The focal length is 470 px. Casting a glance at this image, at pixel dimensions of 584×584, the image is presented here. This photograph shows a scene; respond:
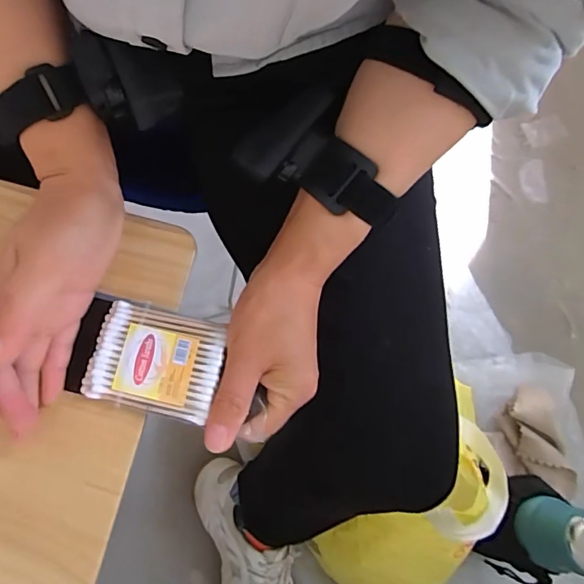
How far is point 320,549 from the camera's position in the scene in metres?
0.674

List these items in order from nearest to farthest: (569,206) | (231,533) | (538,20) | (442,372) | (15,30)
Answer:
(15,30) → (538,20) → (442,372) → (231,533) → (569,206)

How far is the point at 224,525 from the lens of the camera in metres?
0.686

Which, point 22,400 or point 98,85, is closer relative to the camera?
point 98,85

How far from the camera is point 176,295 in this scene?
0.299 metres

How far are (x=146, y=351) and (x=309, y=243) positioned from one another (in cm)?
11.5

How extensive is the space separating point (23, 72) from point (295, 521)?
51.0cm

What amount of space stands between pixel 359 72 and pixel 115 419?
0.253 metres

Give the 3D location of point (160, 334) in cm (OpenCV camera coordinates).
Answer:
(-8.0, 2.5, 27.9)

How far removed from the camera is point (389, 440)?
1.444ft

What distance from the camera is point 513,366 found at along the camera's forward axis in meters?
0.837

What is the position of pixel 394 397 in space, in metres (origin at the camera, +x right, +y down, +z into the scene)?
(0.084, 0.087, 0.437)

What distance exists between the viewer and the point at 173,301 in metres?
0.299

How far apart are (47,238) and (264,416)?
157 mm

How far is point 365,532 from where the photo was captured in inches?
22.67

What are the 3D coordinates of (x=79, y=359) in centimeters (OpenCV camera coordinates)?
(-12.8, 4.0, 27.4)

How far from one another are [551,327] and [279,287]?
842 millimetres

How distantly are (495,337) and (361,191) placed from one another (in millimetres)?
706

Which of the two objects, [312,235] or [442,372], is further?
[442,372]

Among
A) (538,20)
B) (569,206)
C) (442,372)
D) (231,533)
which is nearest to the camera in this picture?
(538,20)

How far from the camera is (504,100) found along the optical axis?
0.257 meters

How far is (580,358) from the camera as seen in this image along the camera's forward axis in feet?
3.052

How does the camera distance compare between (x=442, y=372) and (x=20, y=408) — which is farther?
(x=442, y=372)
